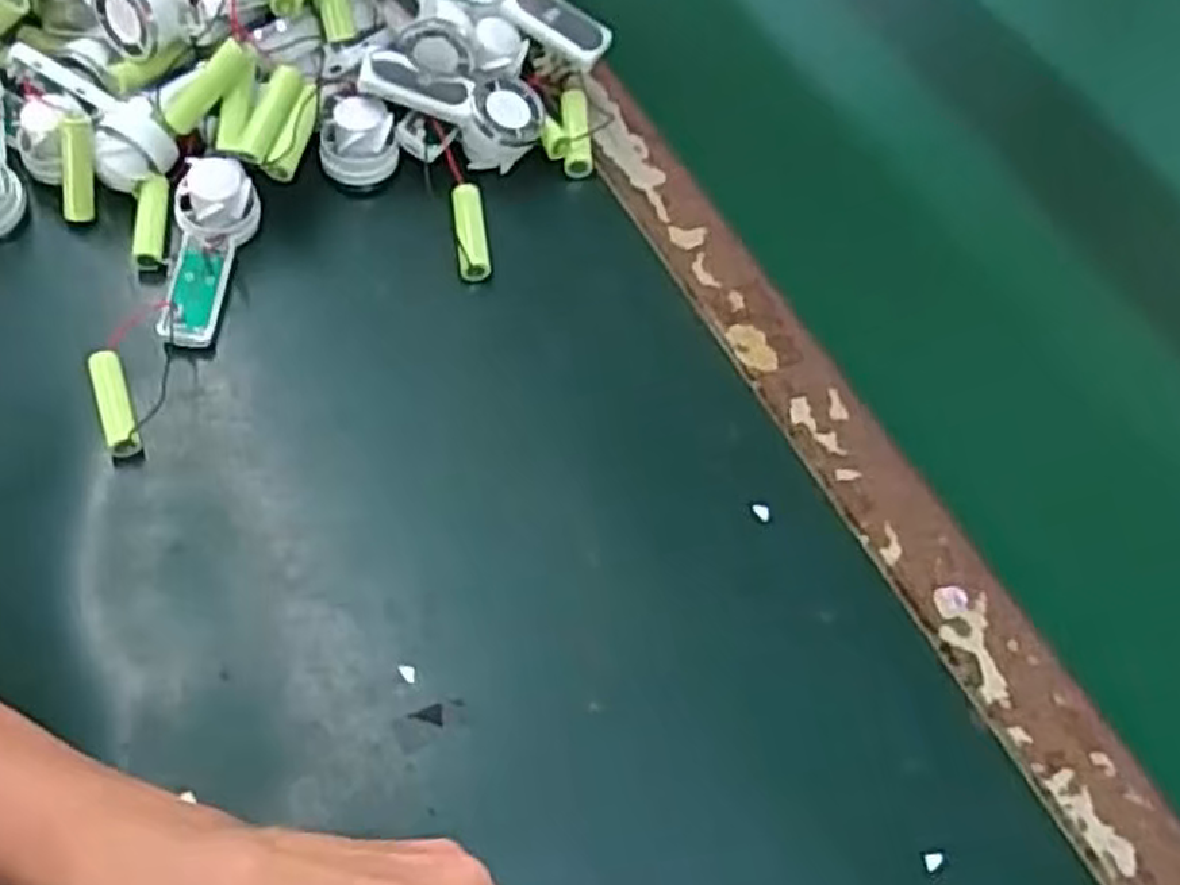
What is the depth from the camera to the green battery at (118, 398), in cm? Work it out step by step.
Edge pixels: (101, 349), (128, 460)
Actual span across the line of sight ≈ 5.1 cm
Span in pixels = √((128 − 101)² + (460 − 349)²) = 114 px
Focal length ≈ 1080 px
Distance = focal length × actual span / span in pixels = 1080 × 5.1 / 114 = 48.3 cm
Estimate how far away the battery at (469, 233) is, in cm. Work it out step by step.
Edge pixels: (462, 180), (478, 286)
Actual span across the line of sight ≈ 5.3 cm
Span in pixels = √((478 − 462)² + (286 − 180)²) = 107 px
Distance = focal length × actual span / span in pixels = 1080 × 5.3 / 107 = 53.5 cm
